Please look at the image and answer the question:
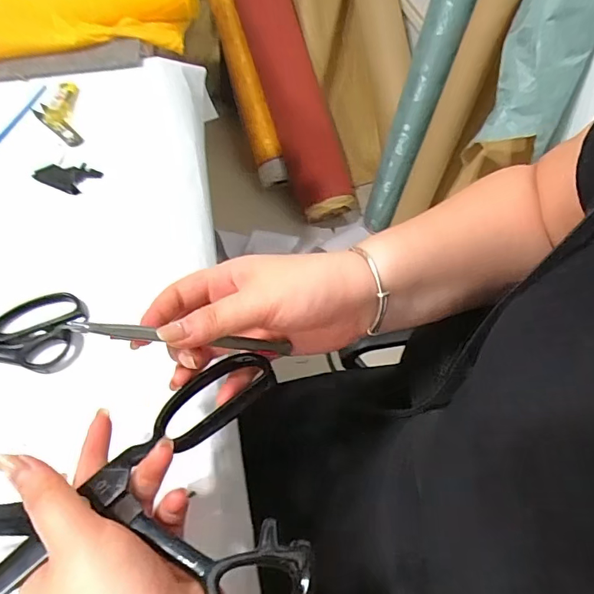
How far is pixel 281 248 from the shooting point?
1332 mm

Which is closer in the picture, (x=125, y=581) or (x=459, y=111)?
(x=125, y=581)

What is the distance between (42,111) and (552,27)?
766 mm

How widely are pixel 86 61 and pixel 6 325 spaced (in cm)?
41.7

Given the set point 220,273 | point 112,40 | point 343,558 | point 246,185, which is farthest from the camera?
point 246,185

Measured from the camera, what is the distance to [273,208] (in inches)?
57.65

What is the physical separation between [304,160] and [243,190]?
219mm

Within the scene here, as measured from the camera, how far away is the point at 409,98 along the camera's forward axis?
1.051 m

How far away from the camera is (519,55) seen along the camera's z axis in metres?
0.777

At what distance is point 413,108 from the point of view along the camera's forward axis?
3.532 ft

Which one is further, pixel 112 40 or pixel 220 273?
pixel 112 40

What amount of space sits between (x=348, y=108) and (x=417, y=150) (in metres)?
0.400

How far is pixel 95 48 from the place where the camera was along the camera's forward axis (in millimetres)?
631

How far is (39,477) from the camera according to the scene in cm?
23.0

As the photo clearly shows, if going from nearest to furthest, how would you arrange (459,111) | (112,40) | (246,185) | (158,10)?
(112,40), (158,10), (459,111), (246,185)

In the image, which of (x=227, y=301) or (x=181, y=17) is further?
(x=181, y=17)

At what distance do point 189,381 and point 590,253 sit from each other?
0.242 meters

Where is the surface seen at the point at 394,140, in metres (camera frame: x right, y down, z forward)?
(0.244, -0.391, 1.142)

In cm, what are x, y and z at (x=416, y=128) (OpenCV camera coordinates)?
(29.0, -40.9, 111.5)

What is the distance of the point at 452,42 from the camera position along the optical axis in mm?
956

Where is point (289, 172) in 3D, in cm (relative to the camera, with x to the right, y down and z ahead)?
(-2.5, -40.1, 147.7)

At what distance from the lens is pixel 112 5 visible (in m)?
0.681

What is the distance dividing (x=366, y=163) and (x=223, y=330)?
1.359 m
